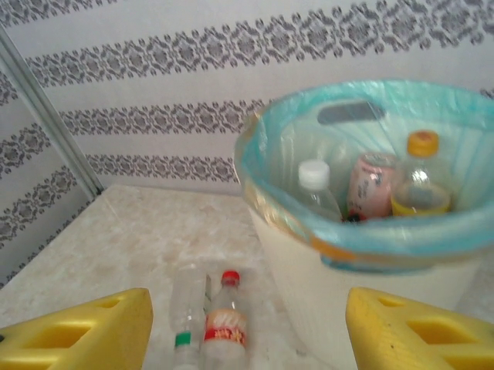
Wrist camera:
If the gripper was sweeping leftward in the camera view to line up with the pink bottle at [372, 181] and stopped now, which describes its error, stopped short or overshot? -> Overshot
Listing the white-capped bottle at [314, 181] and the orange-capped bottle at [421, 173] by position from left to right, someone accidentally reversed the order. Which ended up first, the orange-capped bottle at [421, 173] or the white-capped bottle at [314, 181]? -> The orange-capped bottle
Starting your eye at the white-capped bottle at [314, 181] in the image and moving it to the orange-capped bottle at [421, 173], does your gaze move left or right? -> Right
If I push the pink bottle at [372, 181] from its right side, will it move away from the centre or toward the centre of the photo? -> Toward the centre
